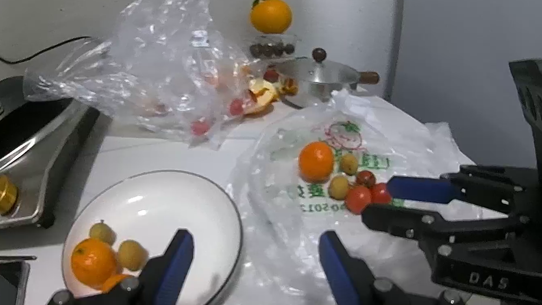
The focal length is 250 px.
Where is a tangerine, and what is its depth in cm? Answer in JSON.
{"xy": [317, 156], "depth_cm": 27.2}
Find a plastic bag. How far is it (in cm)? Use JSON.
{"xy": [166, 72], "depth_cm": 32.5}
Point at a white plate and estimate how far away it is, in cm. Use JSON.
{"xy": [146, 208], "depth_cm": 25.2}
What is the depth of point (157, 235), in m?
0.229
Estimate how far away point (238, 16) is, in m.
0.561
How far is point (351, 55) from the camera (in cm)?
74.0
